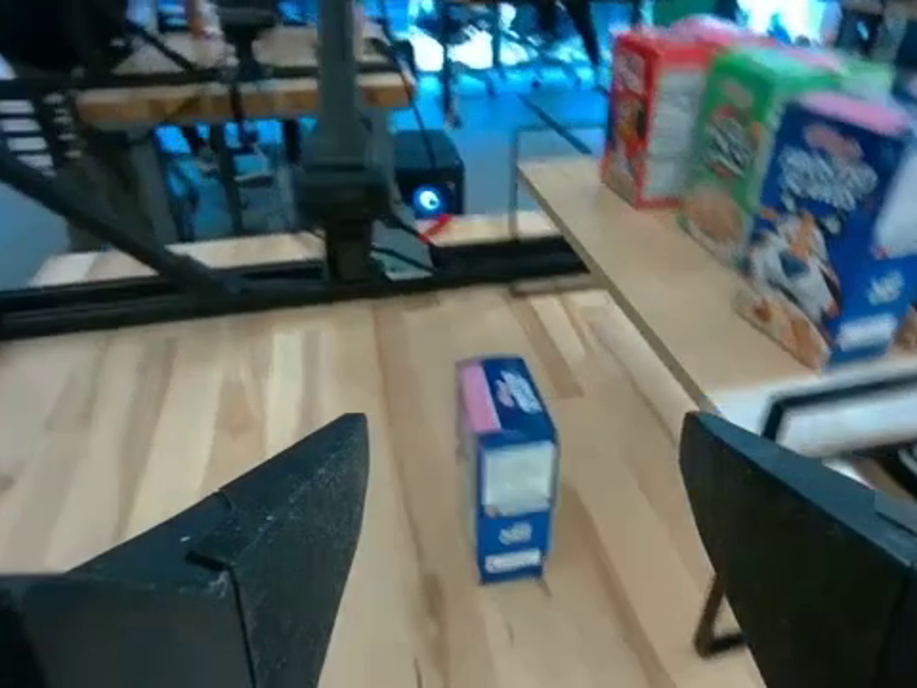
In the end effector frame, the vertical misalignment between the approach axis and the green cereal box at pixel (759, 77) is 7.2 cm up.
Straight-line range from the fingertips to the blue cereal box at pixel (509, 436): 20.8 cm.
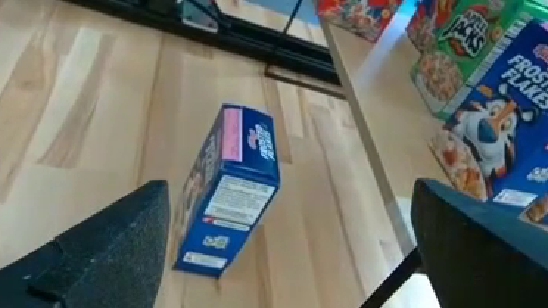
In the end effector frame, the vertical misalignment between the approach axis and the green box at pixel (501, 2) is 1.2 cm up.
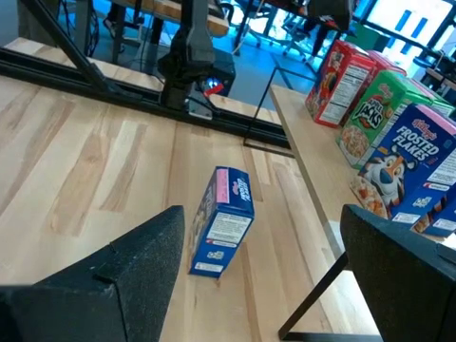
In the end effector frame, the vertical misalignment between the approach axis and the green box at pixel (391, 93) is 0.8 cm up.
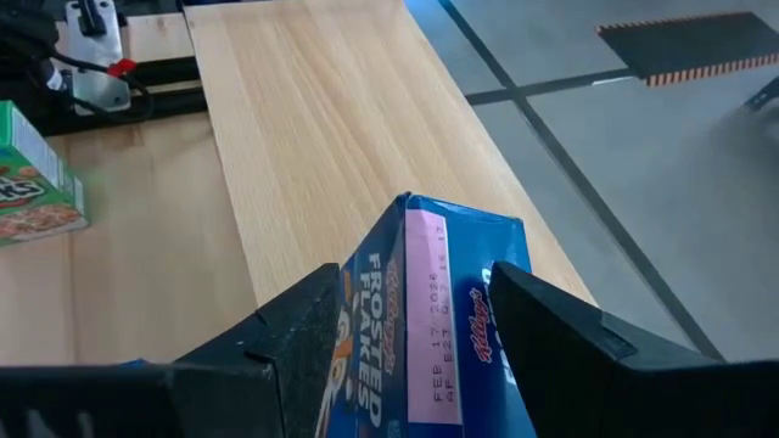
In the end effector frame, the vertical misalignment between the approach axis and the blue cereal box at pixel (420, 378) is 1.2 cm down.
